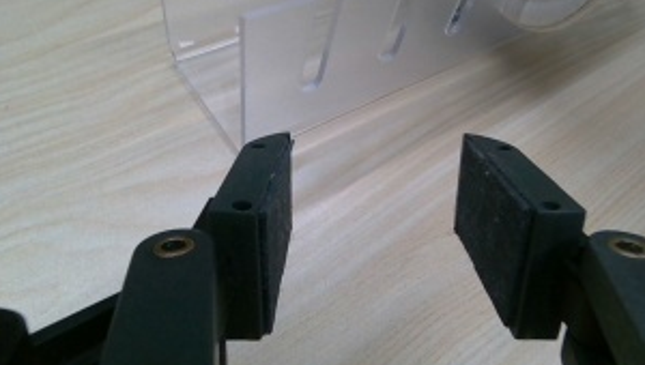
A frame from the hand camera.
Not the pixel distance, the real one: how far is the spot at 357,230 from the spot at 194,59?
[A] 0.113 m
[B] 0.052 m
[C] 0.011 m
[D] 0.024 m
A
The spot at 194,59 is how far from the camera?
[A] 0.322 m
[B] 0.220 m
B
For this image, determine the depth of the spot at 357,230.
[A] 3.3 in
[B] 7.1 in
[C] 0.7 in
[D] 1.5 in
B
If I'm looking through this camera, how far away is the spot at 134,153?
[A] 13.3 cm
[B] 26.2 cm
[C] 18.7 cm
C
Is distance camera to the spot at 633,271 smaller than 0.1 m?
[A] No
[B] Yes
B
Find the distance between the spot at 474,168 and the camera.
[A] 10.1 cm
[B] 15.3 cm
A
